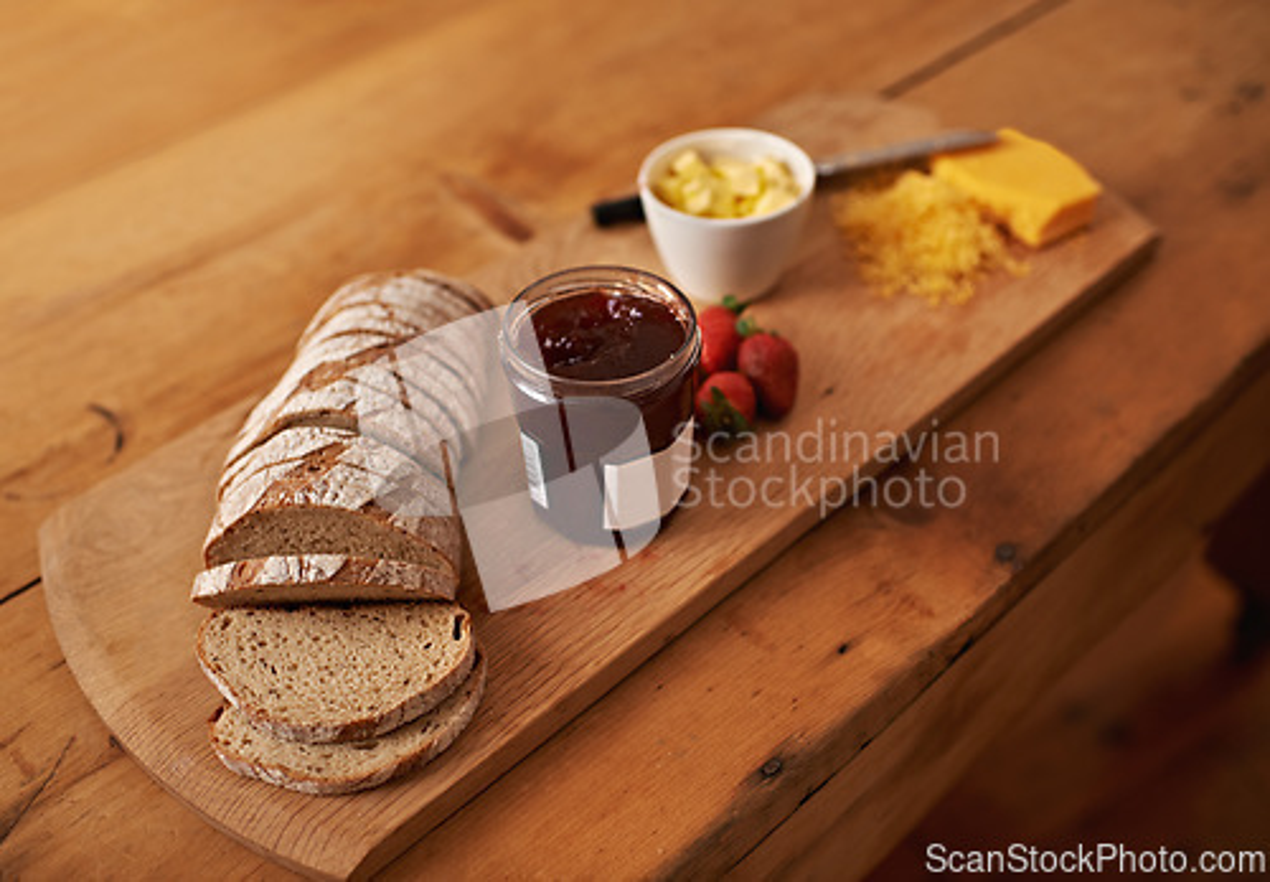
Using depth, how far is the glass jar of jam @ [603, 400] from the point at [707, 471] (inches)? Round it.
4 inches
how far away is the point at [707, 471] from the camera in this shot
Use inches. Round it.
28 inches
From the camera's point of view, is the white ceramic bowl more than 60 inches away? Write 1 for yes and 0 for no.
0
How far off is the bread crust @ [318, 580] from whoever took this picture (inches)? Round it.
24 inches
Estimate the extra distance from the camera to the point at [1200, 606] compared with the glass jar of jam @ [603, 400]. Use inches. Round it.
19 inches
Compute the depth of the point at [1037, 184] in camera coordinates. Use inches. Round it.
32 inches
